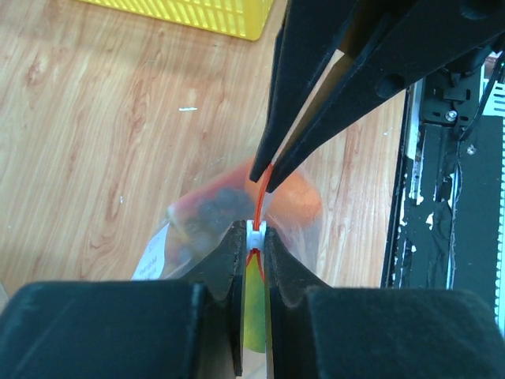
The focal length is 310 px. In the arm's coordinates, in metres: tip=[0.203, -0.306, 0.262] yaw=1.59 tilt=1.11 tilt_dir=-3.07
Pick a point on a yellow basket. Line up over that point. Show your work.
Yellow basket: at (241, 19)
Spot straight below the gripper: (278, 253)
Offset right in the image: about -0.046 m
Offset up in the image: about 0.292 m
Image right, in the arm's axes = (cos(yaw), sin(yaw)) = (cos(1.59), sin(1.59)) = (-0.019, 1.000)
Image up, in the arm's axes = (-sin(yaw), cos(yaw)) = (-1.000, -0.019)
Move = offset right * image right + offset up * image up = -0.046 * (-0.019, 1.000) + 0.292 * (-1.000, -0.019) = (-0.291, -0.052) m
Target = tip + move = (0.203, -0.306) + (-0.291, -0.052) = (-0.088, -0.358) m
Length of the move = sqrt((-0.291)^2 + (-0.052)^2) = 0.296 m
Lined up before the move (within 0.02 m)? 0.296 >= 0.02, so no
